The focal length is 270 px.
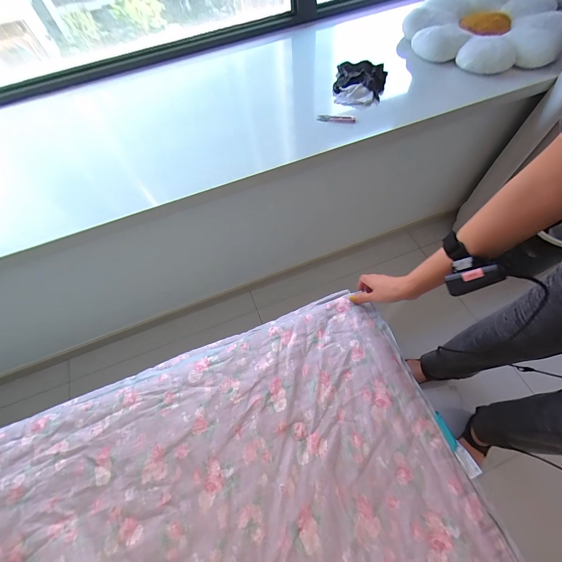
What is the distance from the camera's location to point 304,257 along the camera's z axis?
1.16 m

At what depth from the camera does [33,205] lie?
164.8 centimetres

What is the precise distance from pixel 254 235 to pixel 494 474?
1.06 m

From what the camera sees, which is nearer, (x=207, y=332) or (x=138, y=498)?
(x=138, y=498)

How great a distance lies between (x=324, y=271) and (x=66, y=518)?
1.05 meters

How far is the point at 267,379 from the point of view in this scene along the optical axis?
500 mm

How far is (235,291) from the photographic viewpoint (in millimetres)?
1173

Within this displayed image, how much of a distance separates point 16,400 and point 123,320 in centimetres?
49.6

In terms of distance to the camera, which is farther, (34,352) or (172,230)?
(34,352)

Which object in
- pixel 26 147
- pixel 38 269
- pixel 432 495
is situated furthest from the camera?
pixel 26 147

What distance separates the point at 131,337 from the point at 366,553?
1060mm

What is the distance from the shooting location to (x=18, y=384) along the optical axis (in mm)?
1073

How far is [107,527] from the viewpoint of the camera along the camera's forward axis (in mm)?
413

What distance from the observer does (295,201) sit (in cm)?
85.3

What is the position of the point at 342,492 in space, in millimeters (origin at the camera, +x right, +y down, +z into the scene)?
(94, 325, 422)

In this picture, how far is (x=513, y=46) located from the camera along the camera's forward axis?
0.78 m

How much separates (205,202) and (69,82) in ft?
2.46

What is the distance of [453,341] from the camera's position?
2.540ft

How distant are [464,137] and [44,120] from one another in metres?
1.57

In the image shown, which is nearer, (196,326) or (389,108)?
(389,108)

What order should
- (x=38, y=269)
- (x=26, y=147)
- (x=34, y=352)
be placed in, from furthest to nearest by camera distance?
(x=26, y=147), (x=34, y=352), (x=38, y=269)

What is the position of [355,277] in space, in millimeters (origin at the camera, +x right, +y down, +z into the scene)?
(331, -14, 1225)

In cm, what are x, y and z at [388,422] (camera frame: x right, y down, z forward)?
(17.9, 23.6, 45.9)
